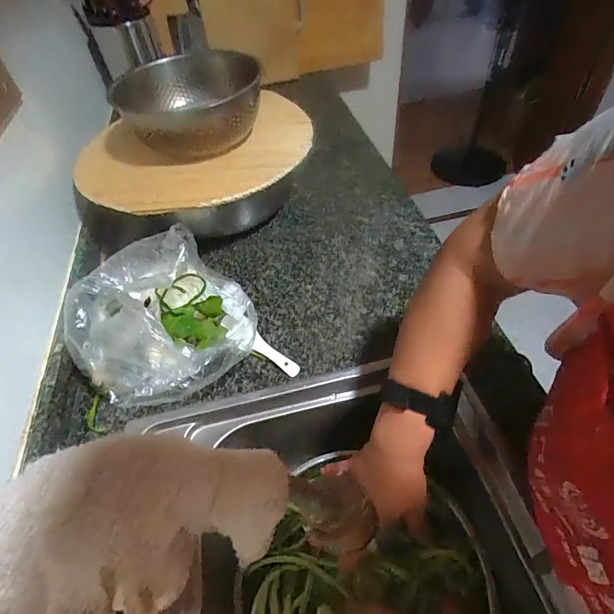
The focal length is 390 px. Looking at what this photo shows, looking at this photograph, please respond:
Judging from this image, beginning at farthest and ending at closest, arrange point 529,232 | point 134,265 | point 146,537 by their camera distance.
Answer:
1. point 134,265
2. point 529,232
3. point 146,537

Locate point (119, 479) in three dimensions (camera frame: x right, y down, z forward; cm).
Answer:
(-7.4, 6.8, 15.2)

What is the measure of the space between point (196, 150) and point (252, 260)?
19.0cm

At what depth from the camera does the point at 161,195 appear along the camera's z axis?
558mm

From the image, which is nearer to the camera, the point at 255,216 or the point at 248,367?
the point at 248,367

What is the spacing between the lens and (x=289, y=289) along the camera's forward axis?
0.61 m

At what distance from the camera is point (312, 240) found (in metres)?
0.67

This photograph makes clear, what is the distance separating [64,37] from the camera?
0.83 meters

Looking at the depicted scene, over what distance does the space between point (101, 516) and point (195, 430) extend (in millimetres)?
340

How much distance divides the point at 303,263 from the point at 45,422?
41.0 cm

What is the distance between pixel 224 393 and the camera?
1.635 feet

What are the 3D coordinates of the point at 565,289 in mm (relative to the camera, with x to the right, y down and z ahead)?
(201, -13, 299)

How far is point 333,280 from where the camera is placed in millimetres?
612

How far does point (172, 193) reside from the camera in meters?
0.56

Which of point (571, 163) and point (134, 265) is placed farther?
point (134, 265)

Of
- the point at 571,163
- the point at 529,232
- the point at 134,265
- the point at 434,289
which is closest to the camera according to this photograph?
the point at 571,163

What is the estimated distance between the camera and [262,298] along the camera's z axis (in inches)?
23.49

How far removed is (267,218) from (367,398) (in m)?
0.38

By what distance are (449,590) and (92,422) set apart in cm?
46.4

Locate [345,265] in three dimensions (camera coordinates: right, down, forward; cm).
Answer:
(6.4, -6.9, 63.3)

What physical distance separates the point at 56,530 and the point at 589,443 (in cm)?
29.7

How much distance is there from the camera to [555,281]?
29.6 centimetres
